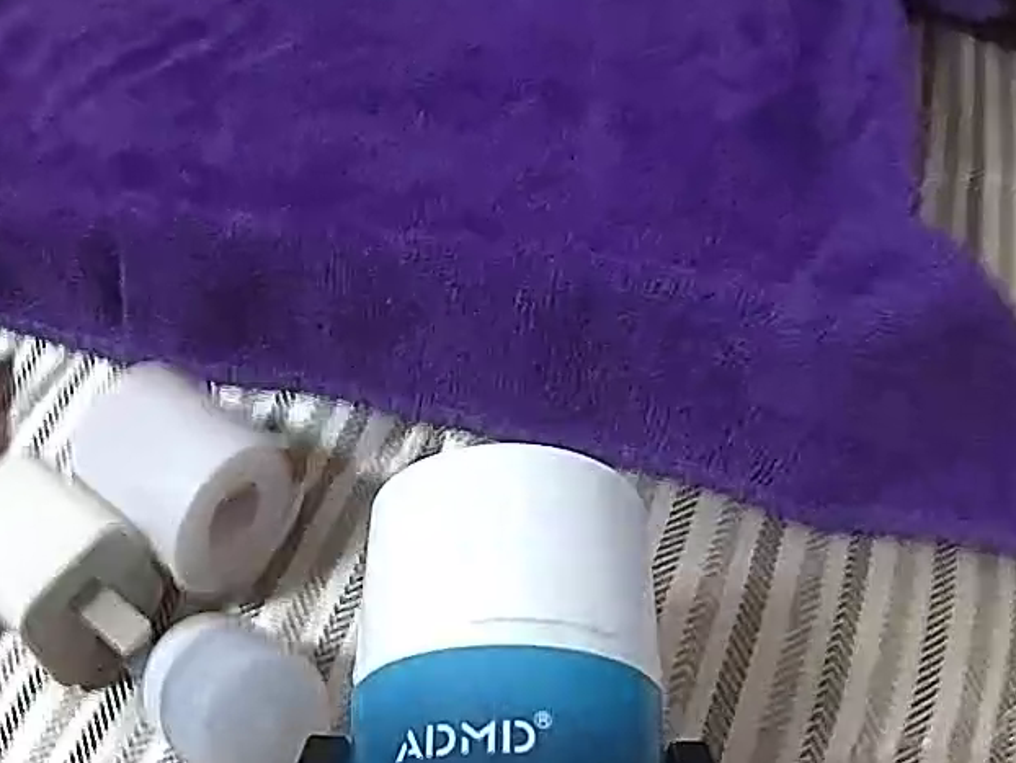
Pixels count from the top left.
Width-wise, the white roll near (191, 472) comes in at 2.4 cm.
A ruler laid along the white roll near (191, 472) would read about 4.0 cm.
